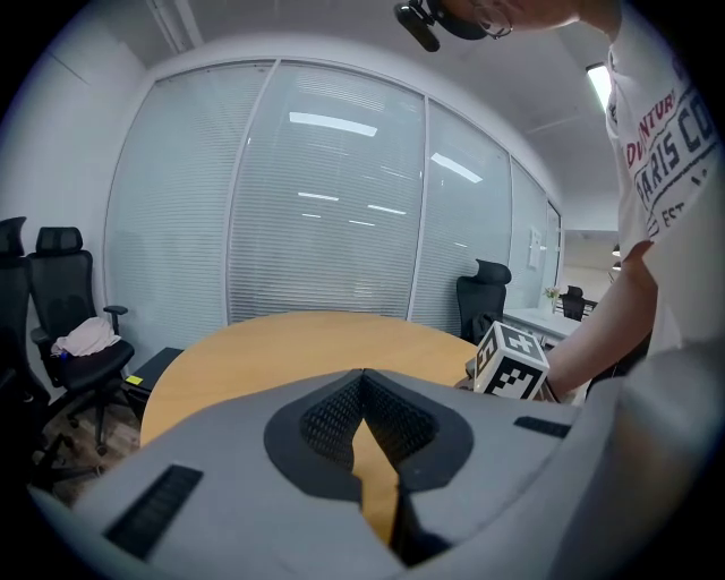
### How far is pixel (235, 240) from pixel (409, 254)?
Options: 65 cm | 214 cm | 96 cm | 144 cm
96 cm

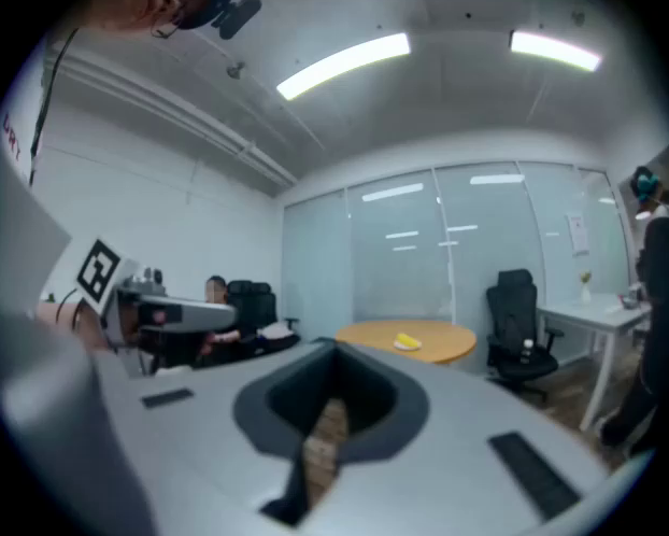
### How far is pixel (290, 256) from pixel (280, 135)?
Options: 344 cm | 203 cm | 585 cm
203 cm

